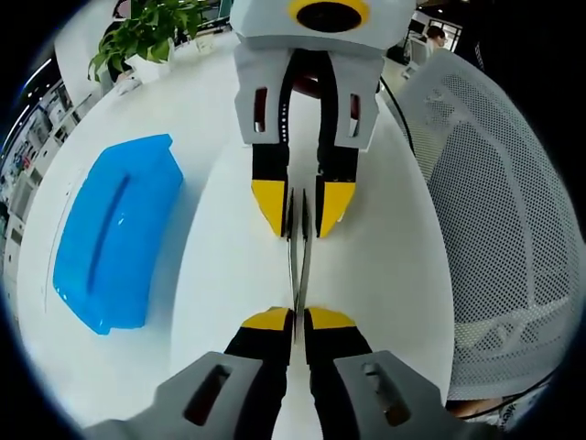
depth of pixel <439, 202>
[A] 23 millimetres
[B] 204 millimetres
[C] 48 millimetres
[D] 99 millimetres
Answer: [B] 204 millimetres
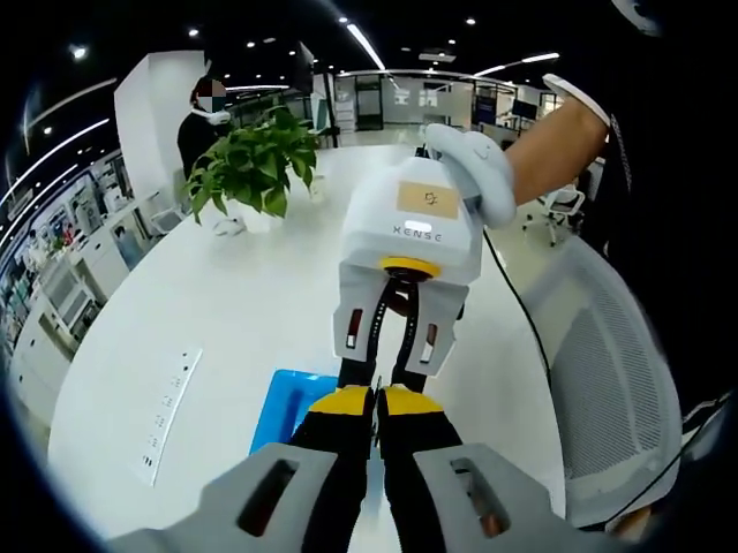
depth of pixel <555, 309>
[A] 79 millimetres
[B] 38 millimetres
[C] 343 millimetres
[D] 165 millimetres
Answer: [C] 343 millimetres
